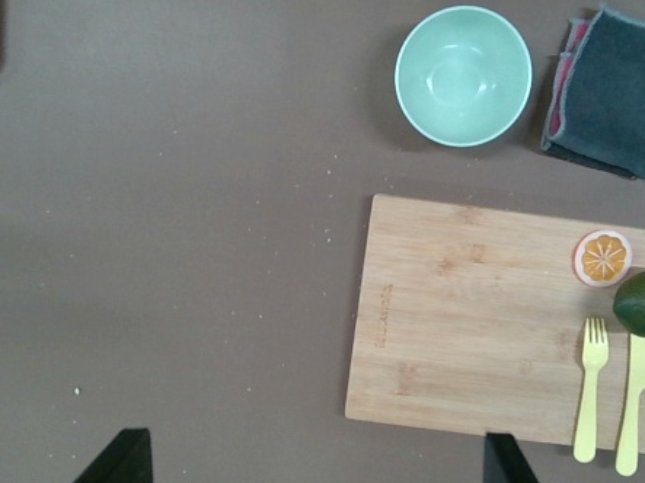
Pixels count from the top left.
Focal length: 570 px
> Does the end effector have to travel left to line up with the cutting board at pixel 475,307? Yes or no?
No
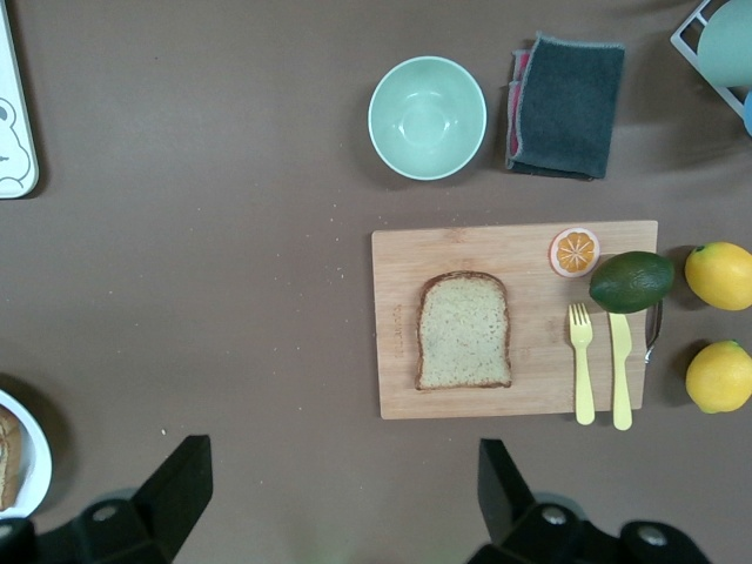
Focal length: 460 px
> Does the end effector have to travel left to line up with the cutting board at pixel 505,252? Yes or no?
No
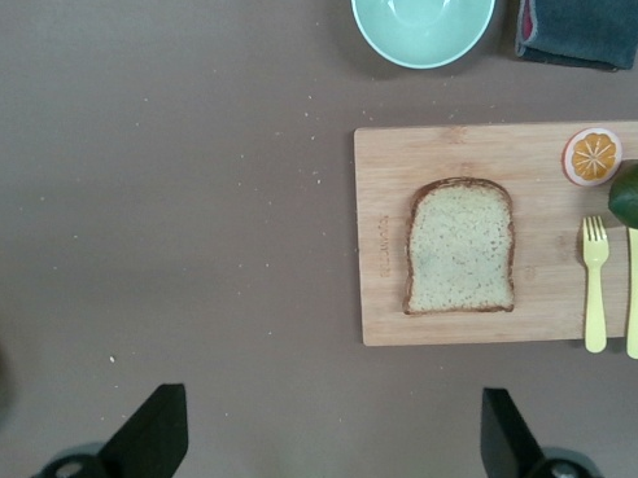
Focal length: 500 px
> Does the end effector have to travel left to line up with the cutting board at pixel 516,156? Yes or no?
No
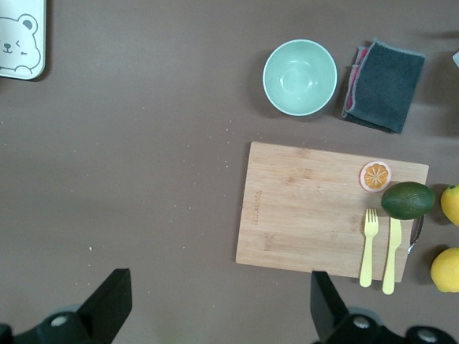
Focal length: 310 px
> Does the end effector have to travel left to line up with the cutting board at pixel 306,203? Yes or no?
No
